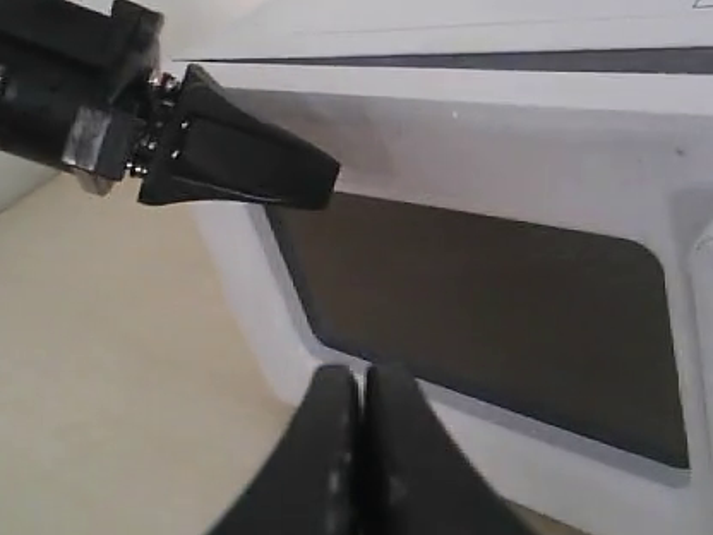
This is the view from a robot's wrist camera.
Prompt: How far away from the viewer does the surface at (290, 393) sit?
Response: around 57.7 centimetres

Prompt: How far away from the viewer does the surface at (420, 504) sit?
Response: around 8.2 centimetres

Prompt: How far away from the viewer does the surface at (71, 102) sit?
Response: around 33.9 centimetres

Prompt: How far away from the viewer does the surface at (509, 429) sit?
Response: around 44.6 centimetres

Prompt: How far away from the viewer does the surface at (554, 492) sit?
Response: around 45.4 centimetres

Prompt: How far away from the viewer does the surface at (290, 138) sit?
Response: around 36.1 centimetres

